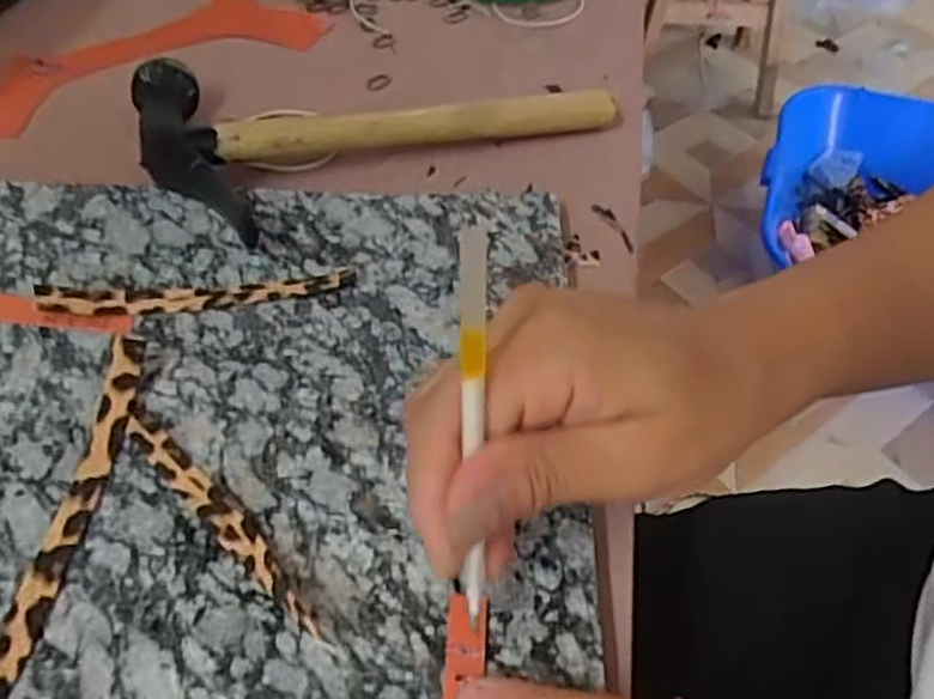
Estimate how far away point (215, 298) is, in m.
0.318
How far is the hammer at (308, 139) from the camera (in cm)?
40.1
